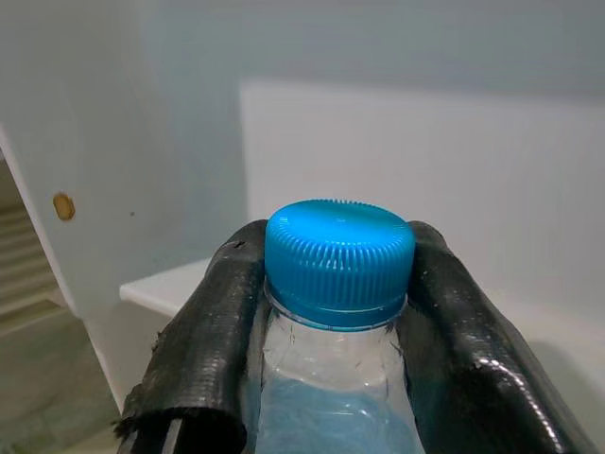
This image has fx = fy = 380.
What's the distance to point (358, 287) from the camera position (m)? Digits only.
0.067
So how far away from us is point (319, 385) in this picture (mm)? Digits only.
75
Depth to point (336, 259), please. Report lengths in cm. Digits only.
6.5
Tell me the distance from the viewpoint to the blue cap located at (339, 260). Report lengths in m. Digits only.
0.065
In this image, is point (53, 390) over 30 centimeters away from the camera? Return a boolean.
True
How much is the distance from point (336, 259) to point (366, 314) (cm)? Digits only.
1.4
